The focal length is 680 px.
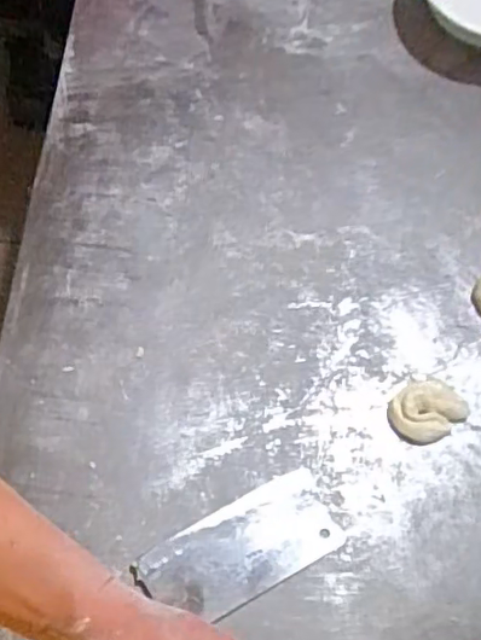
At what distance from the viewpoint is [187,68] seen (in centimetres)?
78.6

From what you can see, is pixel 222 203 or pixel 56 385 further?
pixel 222 203

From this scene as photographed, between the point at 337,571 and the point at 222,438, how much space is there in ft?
0.507

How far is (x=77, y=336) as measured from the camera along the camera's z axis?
648mm

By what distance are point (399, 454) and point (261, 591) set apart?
176mm

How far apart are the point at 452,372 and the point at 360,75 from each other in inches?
13.37

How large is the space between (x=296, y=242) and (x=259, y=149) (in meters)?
0.114

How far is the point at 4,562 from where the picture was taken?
339mm

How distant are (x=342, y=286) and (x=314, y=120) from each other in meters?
0.192

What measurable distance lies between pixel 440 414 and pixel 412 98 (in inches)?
13.81

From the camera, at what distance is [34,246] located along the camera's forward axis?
685mm

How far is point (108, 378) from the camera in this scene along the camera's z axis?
0.629 metres

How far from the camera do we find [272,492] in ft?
1.907

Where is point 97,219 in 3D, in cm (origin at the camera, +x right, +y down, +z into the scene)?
(-14.4, -9.5, 70.9)

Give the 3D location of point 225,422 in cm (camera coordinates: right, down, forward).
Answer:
(-1.4, 9.5, 61.2)

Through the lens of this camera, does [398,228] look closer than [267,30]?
Yes

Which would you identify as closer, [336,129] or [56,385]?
[56,385]

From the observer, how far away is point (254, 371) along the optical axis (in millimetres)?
637

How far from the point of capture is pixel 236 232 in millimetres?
705

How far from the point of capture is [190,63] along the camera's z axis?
787 millimetres

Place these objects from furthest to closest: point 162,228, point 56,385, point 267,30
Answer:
1. point 267,30
2. point 162,228
3. point 56,385

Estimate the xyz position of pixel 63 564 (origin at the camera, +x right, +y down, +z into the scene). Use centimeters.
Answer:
(-9.5, 13.1, 34.2)

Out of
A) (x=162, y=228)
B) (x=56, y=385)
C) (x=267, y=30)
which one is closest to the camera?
(x=56, y=385)
